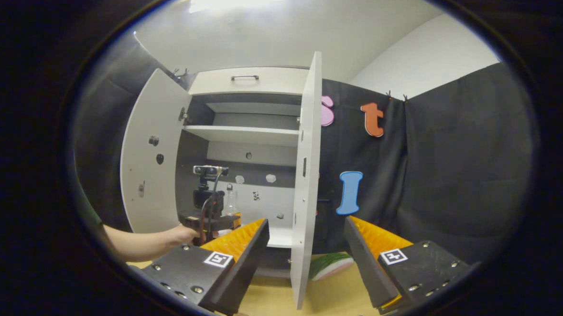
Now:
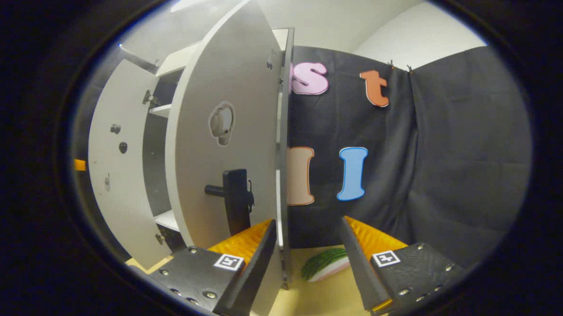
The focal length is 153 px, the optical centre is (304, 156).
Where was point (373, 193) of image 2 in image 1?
[366, 209]
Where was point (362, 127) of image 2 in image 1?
[359, 154]
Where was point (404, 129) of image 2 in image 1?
[395, 155]
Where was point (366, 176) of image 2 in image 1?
[361, 195]
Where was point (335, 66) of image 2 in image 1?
[340, 99]
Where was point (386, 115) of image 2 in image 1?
[380, 144]
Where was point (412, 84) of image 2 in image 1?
[406, 113]
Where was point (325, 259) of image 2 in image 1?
[326, 261]
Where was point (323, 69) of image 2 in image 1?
[330, 102]
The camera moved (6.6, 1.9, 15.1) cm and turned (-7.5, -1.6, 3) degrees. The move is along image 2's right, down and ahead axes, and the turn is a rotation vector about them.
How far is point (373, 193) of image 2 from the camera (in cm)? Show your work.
In image 1: (366, 209)
Lens distortion: too large to triangulate
Depth ≈ 75.2 cm
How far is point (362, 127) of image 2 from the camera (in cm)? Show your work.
In image 1: (359, 154)
Lens distortion: too large to triangulate
Depth ≈ 73.4 cm
